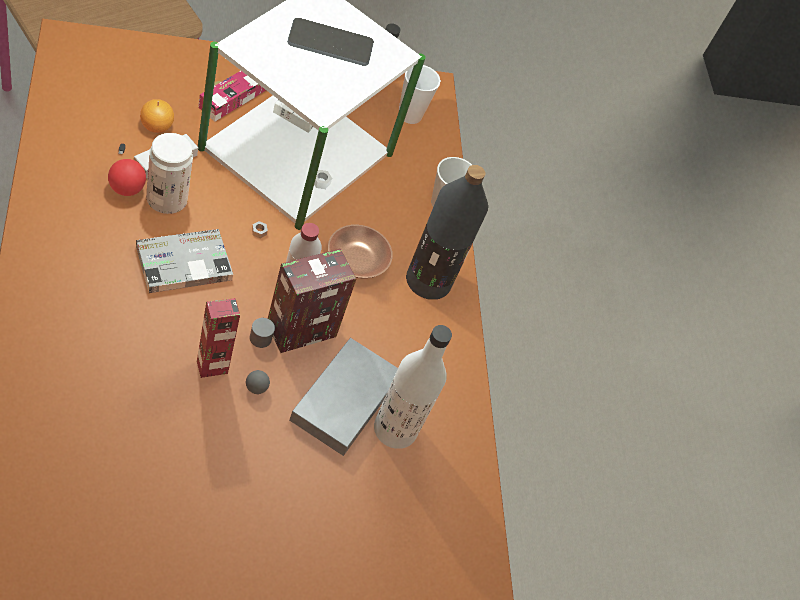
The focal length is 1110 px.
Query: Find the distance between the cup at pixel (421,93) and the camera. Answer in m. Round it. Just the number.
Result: 2.2
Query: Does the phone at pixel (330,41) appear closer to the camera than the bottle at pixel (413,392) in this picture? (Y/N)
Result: N
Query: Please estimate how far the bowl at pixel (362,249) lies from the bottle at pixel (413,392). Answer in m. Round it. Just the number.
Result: 0.4
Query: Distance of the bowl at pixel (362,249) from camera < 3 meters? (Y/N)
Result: Y
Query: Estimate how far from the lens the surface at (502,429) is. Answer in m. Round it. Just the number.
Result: 3.0
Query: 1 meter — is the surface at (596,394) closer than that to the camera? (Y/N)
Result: N
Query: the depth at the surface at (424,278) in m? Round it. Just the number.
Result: 2.0
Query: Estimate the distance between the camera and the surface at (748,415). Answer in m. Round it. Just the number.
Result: 3.3
